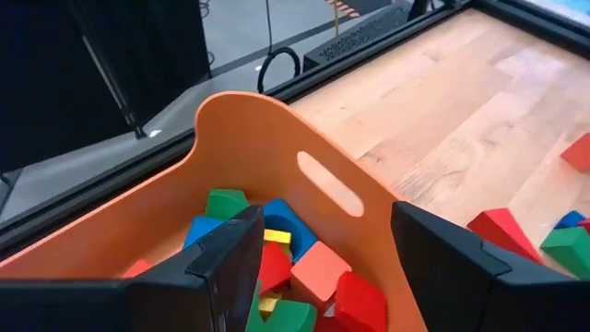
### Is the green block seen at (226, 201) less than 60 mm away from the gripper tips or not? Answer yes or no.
no

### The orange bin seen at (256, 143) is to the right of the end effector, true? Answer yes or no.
no

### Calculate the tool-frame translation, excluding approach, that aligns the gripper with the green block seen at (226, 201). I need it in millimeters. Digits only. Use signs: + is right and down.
(-68, 52)

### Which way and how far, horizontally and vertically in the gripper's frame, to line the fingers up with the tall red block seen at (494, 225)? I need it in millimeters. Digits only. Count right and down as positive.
(166, 83)

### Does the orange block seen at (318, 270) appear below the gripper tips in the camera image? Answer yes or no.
yes

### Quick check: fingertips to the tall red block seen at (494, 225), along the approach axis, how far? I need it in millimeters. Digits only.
137

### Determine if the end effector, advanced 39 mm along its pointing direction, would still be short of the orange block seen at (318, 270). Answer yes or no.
yes

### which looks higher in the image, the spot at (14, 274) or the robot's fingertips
the robot's fingertips

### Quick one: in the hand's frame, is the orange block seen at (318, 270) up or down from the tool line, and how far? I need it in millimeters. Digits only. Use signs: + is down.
72

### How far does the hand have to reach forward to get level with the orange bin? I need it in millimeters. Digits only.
123

